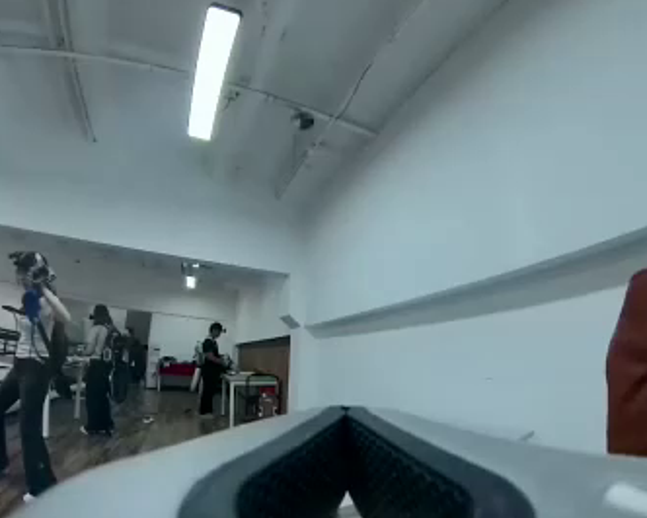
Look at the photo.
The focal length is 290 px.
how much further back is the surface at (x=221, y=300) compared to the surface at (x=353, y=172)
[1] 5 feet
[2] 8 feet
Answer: [2]
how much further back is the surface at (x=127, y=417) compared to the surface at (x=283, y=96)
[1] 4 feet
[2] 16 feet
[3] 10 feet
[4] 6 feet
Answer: [1]
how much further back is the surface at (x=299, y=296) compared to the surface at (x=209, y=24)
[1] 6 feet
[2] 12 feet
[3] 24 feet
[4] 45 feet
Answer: [1]
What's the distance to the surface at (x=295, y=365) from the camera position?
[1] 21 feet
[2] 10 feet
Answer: [2]
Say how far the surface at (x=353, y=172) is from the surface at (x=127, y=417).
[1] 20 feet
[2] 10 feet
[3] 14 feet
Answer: [3]
